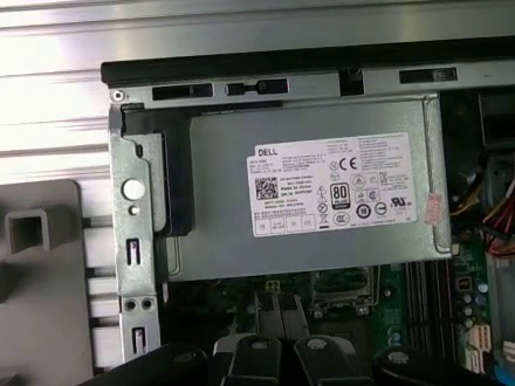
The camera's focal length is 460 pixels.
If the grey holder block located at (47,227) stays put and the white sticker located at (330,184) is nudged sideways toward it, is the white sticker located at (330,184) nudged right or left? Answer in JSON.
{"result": "left"}
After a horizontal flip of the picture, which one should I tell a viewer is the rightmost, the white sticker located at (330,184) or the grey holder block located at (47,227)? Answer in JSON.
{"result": "the grey holder block"}
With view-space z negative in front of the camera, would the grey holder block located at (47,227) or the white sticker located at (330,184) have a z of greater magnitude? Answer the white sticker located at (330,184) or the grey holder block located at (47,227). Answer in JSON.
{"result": "the grey holder block"}
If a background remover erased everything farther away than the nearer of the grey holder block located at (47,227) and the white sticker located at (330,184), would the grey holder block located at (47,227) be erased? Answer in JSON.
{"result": "yes"}
